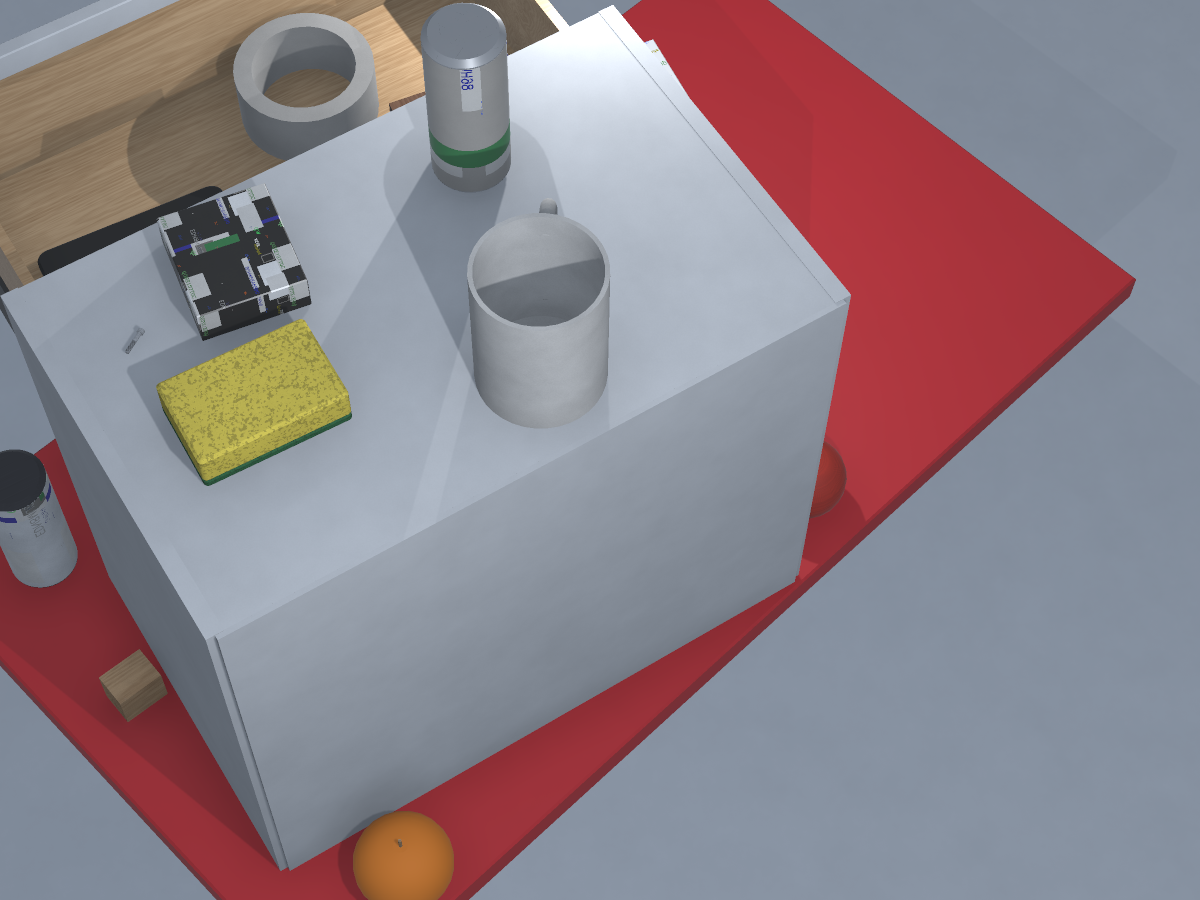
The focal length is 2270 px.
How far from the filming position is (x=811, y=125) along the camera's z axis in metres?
2.04

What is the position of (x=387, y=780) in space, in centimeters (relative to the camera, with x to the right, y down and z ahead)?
(-15.4, 24.0, 164.9)

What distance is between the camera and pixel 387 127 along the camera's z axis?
1530 millimetres

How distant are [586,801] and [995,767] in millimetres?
458

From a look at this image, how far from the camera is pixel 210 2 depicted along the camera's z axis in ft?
5.38

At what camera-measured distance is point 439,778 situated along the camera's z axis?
170.3 centimetres

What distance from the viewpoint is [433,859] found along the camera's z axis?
1.62 metres

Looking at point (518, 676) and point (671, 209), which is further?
point (518, 676)

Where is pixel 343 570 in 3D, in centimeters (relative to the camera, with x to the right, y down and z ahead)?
(-15.4, 7.2, 136.1)

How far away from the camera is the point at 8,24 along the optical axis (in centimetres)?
306.1

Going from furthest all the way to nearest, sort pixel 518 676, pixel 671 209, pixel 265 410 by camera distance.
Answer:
pixel 518 676 → pixel 671 209 → pixel 265 410

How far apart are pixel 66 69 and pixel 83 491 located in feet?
0.98

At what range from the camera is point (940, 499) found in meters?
2.71

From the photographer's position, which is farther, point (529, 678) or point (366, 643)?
point (529, 678)

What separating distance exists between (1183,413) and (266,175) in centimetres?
157.5

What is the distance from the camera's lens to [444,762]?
1684 millimetres

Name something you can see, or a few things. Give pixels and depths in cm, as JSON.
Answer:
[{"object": "can", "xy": [33, 522], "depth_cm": 170.5}]

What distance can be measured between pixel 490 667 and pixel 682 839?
94.8 cm
